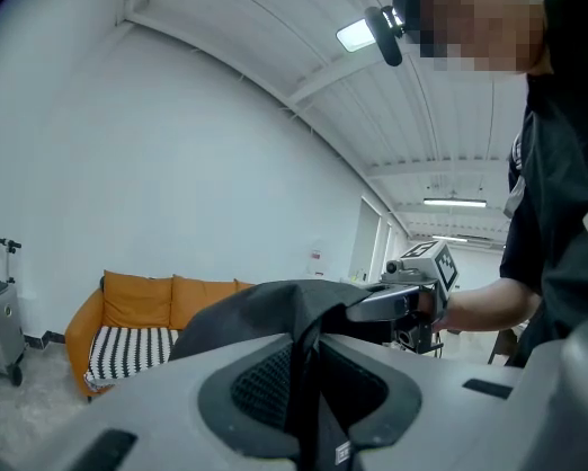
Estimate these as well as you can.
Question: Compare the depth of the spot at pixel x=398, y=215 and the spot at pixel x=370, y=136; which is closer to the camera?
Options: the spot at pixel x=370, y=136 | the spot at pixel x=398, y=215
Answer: the spot at pixel x=370, y=136

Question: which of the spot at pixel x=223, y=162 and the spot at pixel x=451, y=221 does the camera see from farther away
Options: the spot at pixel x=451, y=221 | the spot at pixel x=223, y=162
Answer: the spot at pixel x=451, y=221

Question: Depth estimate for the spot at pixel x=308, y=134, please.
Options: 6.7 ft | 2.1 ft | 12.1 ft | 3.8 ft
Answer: 6.7 ft

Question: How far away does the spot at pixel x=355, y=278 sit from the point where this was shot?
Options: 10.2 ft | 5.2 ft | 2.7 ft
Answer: 10.2 ft

